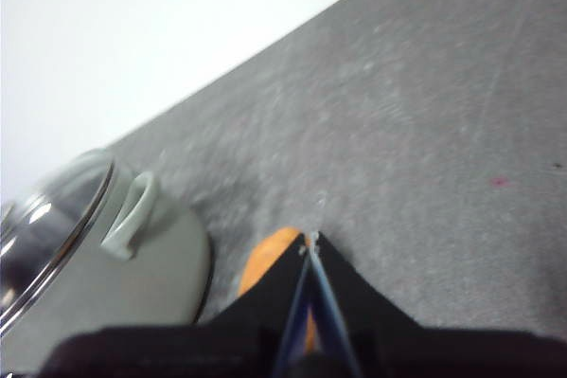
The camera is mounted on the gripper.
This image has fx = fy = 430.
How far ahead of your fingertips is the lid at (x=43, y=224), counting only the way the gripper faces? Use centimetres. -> It's 29.3 cm.
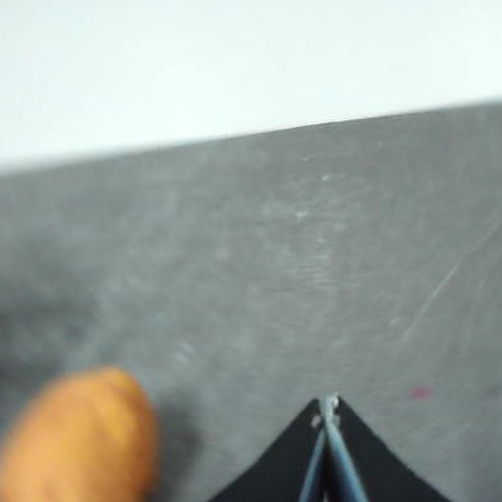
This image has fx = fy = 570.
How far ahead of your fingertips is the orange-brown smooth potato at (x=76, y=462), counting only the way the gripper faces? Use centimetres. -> It's 8.5 cm.
